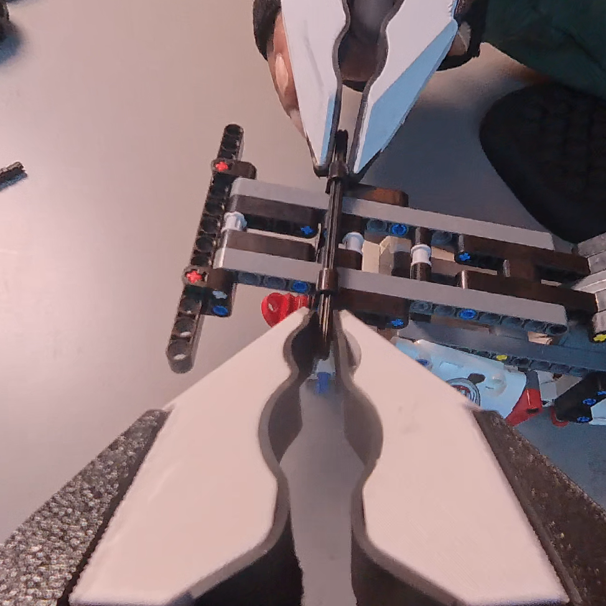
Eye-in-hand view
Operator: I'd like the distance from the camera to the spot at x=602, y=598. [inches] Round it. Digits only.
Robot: 2
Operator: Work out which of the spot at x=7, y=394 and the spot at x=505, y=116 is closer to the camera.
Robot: spot at x=7, y=394
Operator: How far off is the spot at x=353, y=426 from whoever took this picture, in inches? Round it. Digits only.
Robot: 4
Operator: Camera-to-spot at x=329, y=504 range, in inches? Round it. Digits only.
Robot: 7
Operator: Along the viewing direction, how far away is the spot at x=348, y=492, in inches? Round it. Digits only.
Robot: 8
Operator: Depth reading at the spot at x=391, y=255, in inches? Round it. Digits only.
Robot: 7
